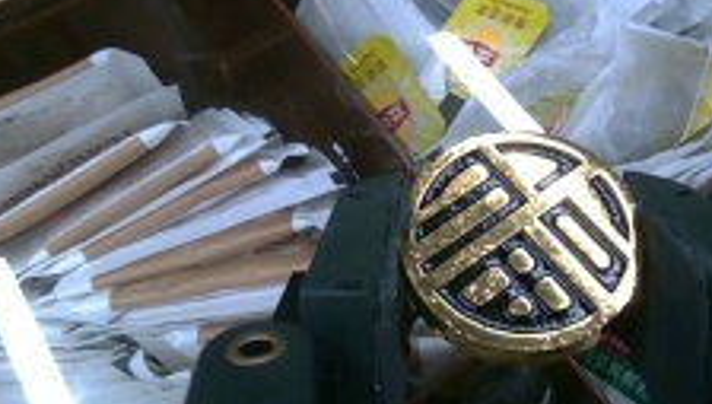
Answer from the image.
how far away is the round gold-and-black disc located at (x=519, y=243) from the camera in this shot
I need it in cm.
Approximately 9 centimetres.

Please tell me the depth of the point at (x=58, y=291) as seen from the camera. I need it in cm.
Approximately 16 centimetres.

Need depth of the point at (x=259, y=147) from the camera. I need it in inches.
I'd say 7 inches.

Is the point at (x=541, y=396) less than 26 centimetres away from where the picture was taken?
Yep

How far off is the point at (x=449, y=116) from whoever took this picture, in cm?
It's 17 centimetres away.

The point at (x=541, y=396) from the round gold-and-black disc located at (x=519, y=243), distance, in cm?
Straight line: 5 centimetres.

